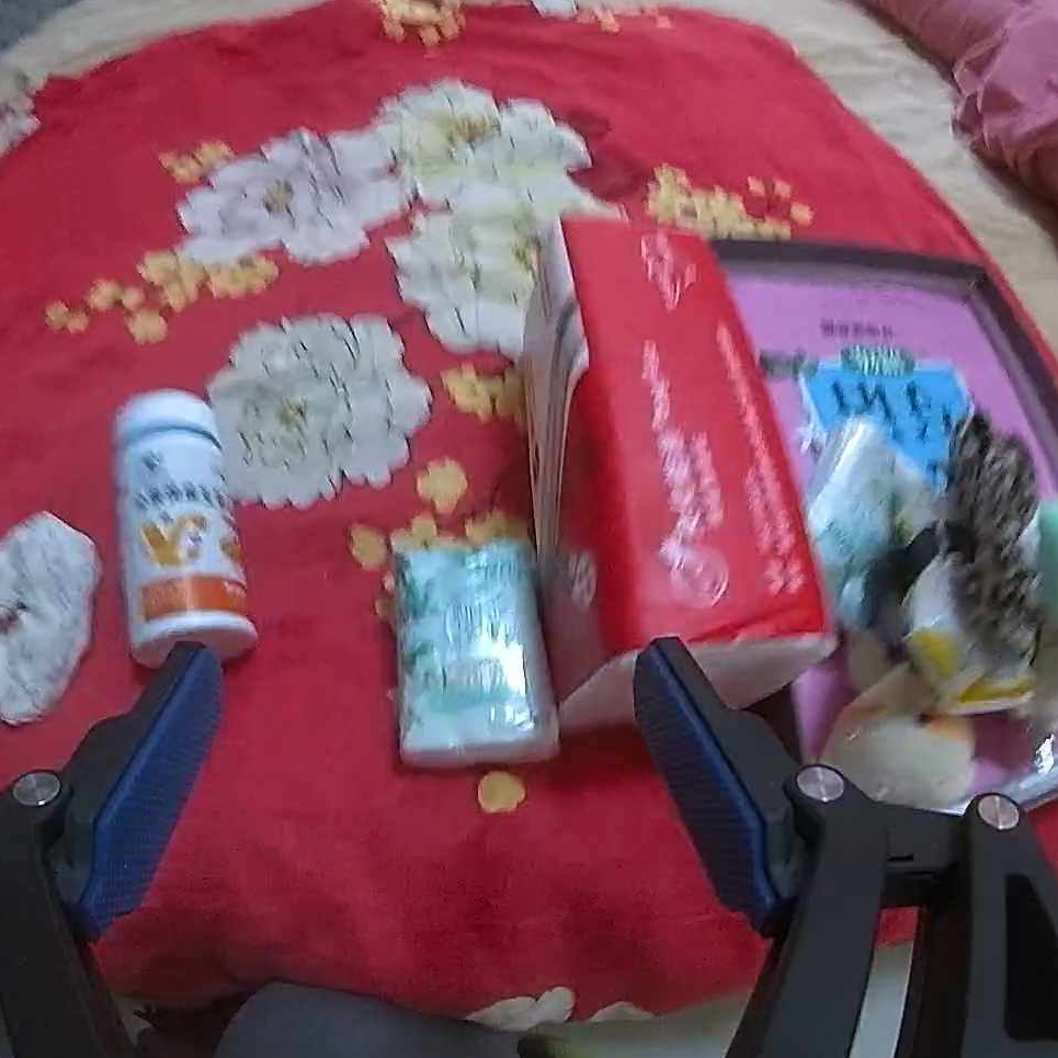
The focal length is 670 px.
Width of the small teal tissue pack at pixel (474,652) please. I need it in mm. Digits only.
49

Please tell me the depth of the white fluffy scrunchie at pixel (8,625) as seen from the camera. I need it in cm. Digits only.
26

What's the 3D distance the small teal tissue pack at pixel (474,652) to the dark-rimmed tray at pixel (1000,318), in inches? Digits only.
15

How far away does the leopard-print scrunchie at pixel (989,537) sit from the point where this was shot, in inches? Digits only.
6

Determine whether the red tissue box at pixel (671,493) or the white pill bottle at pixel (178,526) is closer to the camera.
red tissue box

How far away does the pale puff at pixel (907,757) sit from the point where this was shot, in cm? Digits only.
17

